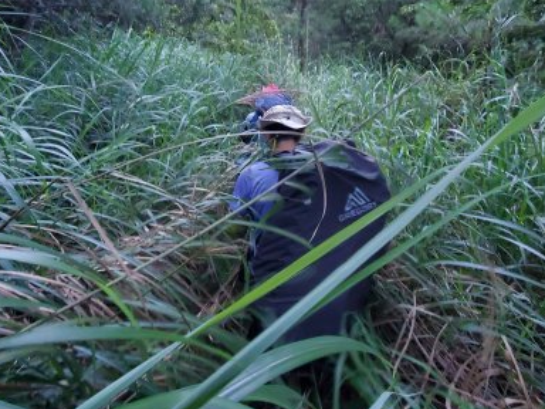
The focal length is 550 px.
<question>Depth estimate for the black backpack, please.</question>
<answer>approximately 2.03 metres</answer>
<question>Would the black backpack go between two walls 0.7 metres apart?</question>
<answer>yes</answer>
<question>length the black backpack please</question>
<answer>approximately 0.75 metres</answer>
